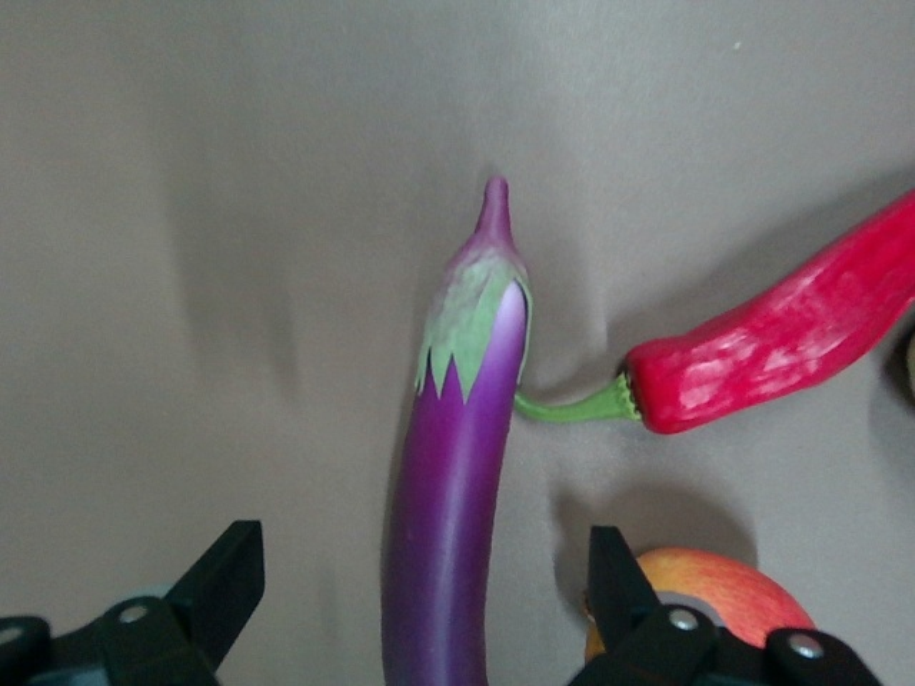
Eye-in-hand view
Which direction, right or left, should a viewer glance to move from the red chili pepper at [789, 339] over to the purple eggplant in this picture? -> left
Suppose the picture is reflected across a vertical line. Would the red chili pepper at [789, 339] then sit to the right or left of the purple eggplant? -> left
